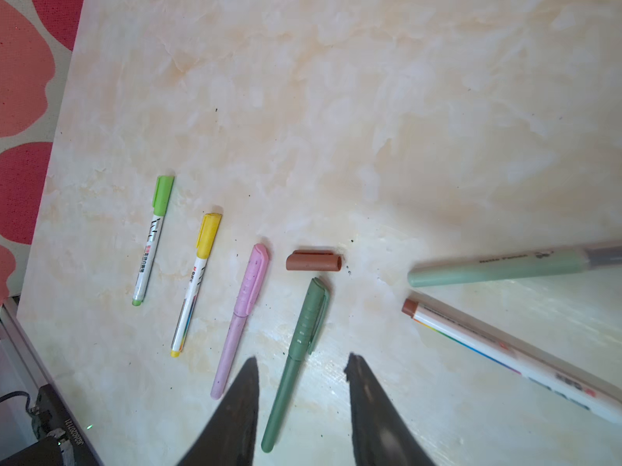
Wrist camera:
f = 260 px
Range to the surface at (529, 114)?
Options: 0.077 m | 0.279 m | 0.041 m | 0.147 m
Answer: 0.147 m
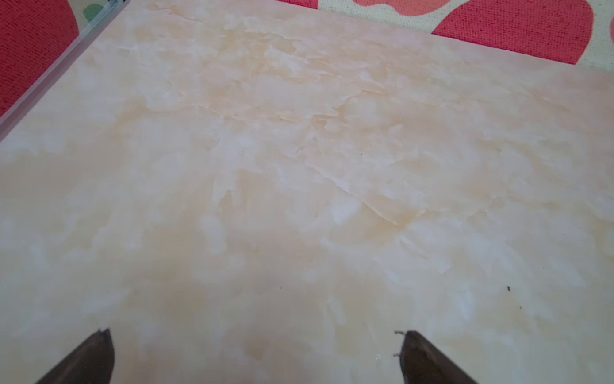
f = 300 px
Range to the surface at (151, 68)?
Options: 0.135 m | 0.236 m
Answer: 0.236 m
